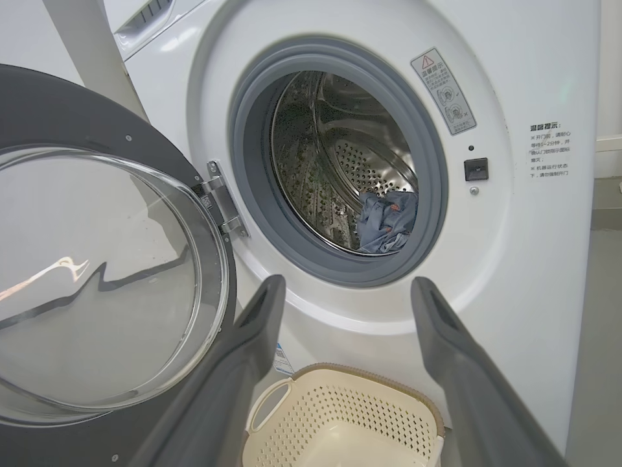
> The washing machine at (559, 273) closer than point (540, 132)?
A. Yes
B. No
B. No
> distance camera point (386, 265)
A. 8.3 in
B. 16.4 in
B. 16.4 in
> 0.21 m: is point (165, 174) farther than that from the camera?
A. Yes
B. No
A. Yes
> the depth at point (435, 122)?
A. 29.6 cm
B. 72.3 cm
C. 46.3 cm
A. 29.6 cm
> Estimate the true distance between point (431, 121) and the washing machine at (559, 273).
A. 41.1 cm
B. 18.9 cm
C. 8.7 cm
B. 18.9 cm
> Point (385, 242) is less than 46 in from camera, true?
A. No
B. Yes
B. Yes
